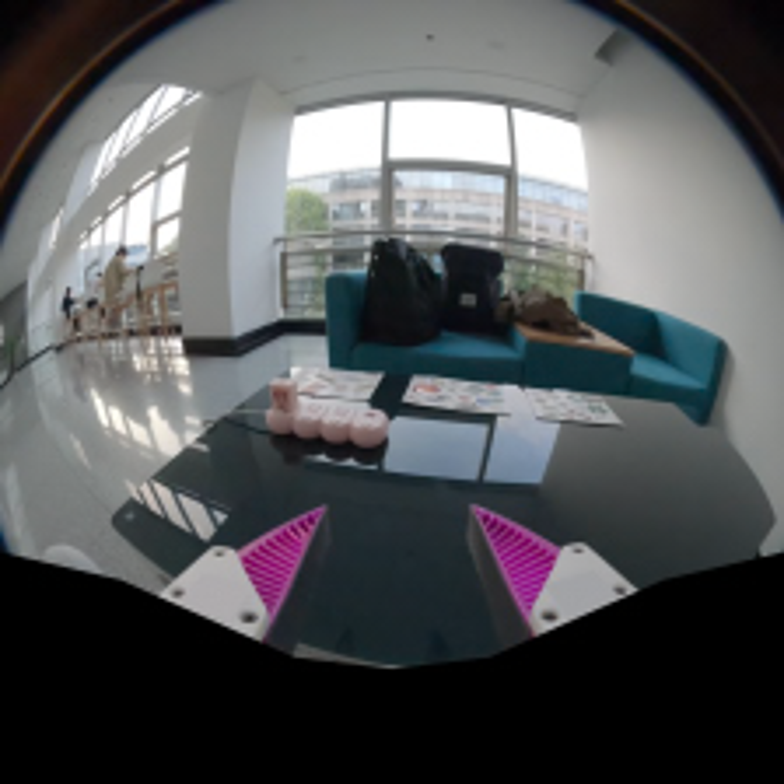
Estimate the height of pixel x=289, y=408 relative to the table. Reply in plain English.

It's 3.8 cm up.

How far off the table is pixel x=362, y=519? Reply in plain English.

Its height is 0.0 cm.

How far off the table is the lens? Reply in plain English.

The camera is at 24.8 cm.

